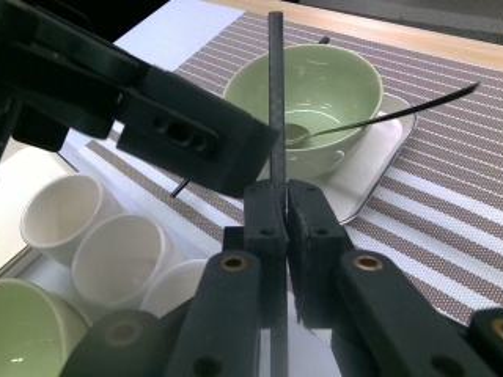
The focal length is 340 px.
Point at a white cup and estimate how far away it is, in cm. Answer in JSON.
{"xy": [74, 203], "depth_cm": 26.7}
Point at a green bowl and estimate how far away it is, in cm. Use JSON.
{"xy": [334, 90], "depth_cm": 29.9}
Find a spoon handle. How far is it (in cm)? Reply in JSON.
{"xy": [469, 90], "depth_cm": 16.5}
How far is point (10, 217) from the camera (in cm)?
33.2
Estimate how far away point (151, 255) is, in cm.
24.8
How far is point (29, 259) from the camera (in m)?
0.295
